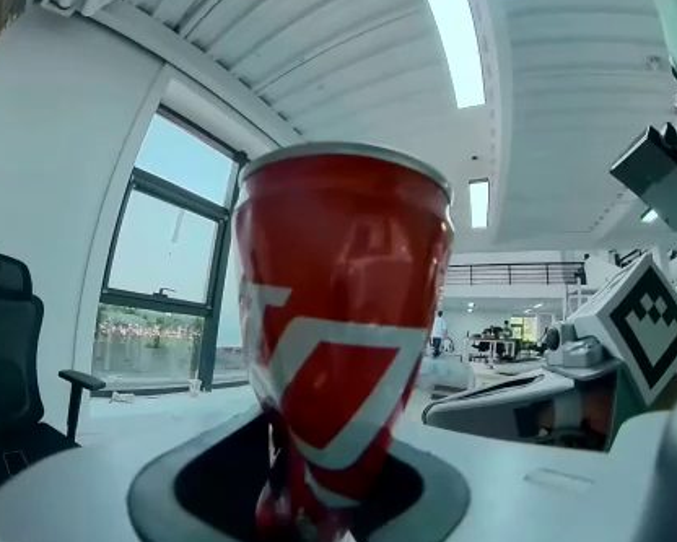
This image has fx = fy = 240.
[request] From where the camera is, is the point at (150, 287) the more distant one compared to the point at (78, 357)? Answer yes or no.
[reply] yes
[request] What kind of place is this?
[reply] It is a bright, open indoor workspace with white walls and a high ceiling.
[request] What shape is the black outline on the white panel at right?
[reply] It is a diamond shape.
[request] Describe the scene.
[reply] A red can with white markings fills the middle of the view, close to the camera. Behind it is a bright workspace with a tall window and a black office chair on the left. On the right are some equipment and a panel with a black and white pattern, with desks and a railing farther back.
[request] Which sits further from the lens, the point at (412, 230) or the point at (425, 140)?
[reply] the point at (425, 140)
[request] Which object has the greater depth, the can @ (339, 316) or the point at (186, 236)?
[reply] the point at (186, 236)
